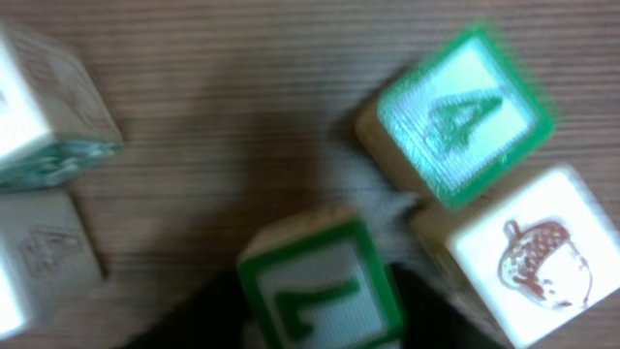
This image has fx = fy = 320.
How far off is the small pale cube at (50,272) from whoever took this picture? 0.08 m.
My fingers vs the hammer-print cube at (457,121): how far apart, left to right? 0.03 m to the right.
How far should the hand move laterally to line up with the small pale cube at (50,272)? 0.07 m to the left.
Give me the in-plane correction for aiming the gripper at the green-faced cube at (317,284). 0.00 m to the right, 0.02 m up.
